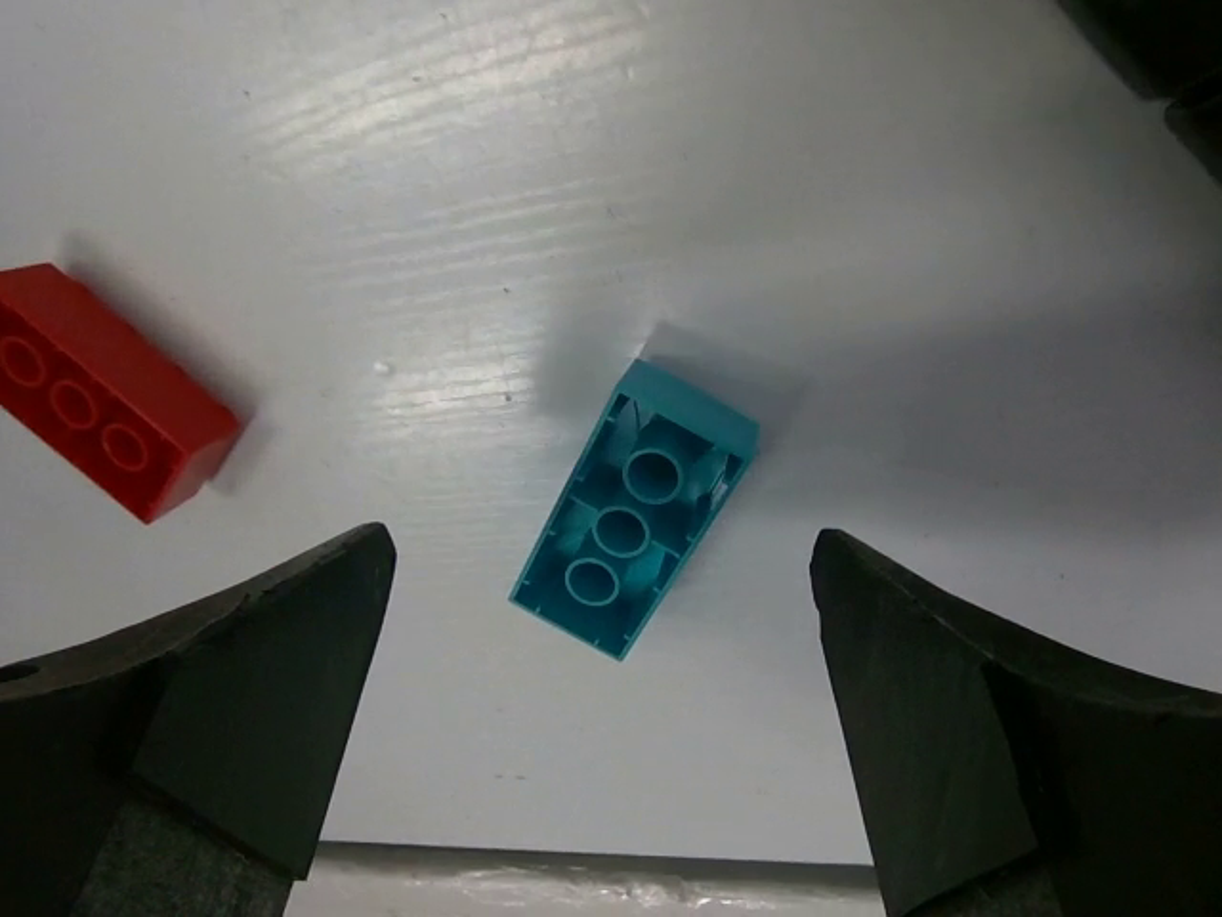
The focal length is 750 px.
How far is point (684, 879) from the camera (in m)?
0.24
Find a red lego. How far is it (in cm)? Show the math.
Position in the image: (86, 383)
Endpoints: (48, 443), (139, 334)
Span in the image = √((139 - 48)² + (443 - 334)²) = 142 px
True span ≈ 3.7 cm
Depth = focal length · true span / span in the image = 750 · 3.7 / 142 = 19.5 cm
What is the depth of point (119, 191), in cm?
18.5
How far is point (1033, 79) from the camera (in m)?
0.13
